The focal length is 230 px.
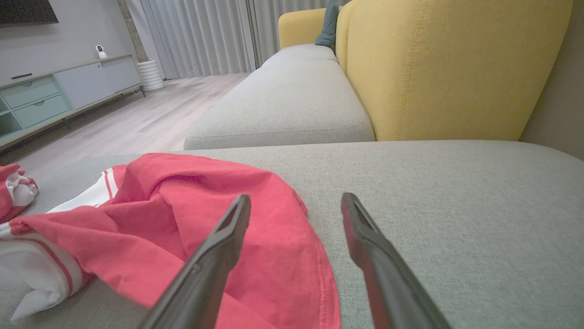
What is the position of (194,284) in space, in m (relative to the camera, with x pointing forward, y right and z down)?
(0.065, -0.029, 0.030)

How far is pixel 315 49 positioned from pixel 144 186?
7.015ft

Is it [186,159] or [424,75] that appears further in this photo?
[424,75]

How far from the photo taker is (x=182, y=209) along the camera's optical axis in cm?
21.0

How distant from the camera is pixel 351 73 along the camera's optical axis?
1120 mm

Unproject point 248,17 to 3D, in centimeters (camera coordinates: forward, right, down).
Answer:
(314.4, -61.6, -235.6)

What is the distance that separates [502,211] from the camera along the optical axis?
244 millimetres

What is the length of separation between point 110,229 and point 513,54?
26.64 inches

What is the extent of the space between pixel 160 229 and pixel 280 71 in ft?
3.625

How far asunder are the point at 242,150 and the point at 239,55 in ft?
11.911

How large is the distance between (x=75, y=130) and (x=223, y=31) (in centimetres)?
239.8

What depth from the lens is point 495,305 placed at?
17.0 centimetres

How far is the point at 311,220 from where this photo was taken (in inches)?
10.08

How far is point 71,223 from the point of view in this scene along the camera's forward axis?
185 millimetres

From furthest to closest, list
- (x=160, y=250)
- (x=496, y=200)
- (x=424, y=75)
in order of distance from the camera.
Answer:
(x=424, y=75)
(x=496, y=200)
(x=160, y=250)

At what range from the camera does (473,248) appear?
0.688 ft

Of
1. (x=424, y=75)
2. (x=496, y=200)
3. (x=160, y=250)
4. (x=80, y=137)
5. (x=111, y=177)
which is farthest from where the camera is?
(x=80, y=137)

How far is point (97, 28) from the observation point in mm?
2521

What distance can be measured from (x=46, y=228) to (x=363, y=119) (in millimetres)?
643

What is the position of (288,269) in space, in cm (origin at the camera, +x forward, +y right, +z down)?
(18.8, -0.3, 7.2)

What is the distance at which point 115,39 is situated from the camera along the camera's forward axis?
2.765 m

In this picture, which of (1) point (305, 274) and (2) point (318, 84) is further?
(2) point (318, 84)

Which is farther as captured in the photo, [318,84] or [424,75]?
[318,84]
